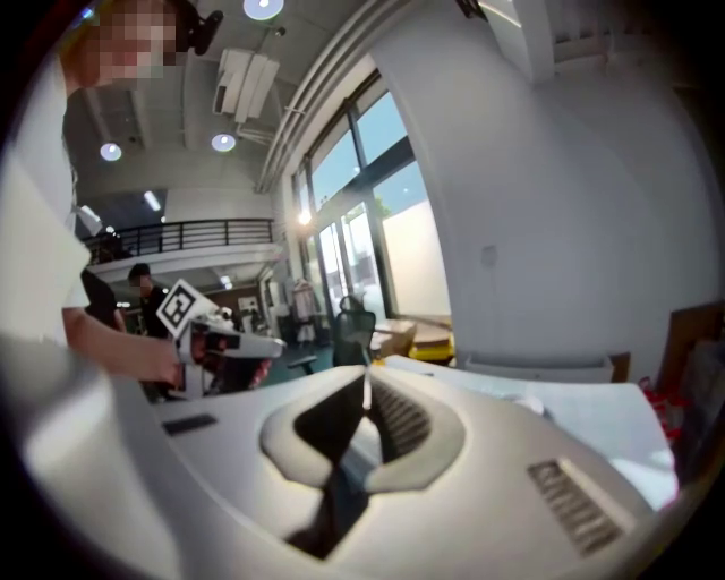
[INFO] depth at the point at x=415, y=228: 183.2 cm
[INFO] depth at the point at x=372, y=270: 243.3 cm
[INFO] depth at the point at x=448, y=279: 129.5 cm
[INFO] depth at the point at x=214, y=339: 17.0 cm
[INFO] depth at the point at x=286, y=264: 450.7 cm
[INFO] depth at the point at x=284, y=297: 470.7 cm
